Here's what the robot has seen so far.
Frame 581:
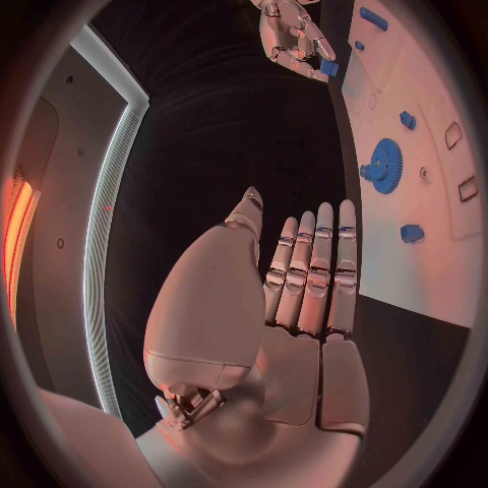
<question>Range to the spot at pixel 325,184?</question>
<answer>Roughly 22 in.</answer>
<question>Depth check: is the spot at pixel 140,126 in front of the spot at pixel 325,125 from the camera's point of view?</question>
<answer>No.</answer>
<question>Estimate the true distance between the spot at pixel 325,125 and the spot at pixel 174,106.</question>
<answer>Roughly 45 in.</answer>
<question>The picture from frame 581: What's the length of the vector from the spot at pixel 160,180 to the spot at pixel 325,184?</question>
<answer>Roughly 39 in.</answer>
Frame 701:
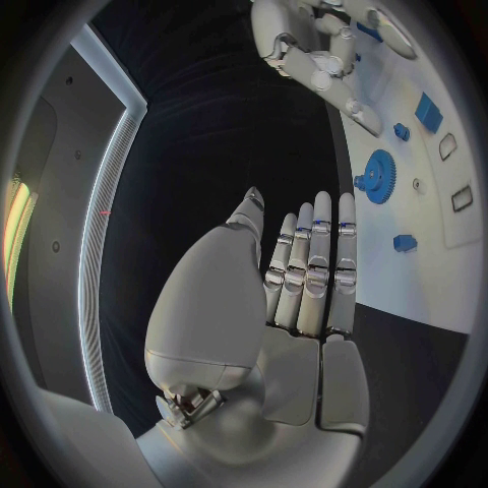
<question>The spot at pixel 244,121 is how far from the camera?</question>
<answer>Roughly 27 in.</answer>
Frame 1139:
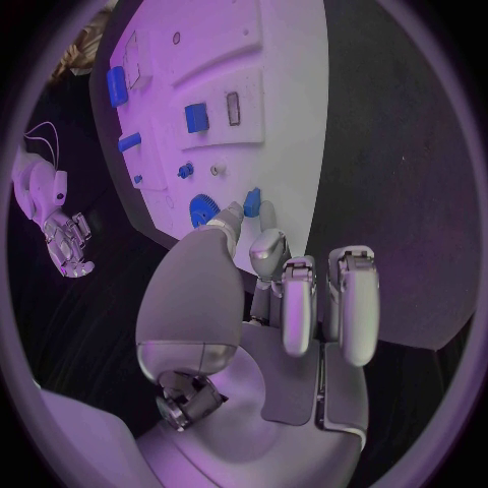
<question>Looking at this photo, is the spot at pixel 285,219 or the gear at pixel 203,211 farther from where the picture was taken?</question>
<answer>The gear at pixel 203,211.</answer>
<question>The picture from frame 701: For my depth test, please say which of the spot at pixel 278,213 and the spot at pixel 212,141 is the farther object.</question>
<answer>The spot at pixel 212,141.</answer>
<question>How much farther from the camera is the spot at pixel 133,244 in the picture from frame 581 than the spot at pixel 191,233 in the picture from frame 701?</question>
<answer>5 in.</answer>
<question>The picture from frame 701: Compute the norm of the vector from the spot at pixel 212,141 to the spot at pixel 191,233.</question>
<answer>Roughly 18 in.</answer>
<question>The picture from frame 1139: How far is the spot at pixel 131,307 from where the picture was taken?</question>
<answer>Roughly 23 in.</answer>
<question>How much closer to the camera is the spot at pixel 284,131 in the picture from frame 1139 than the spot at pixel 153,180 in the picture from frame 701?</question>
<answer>28 in.</answer>
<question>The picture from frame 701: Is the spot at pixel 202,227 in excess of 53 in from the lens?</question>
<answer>No.</answer>
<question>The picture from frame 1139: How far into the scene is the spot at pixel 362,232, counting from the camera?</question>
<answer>Roughly 5 in.</answer>
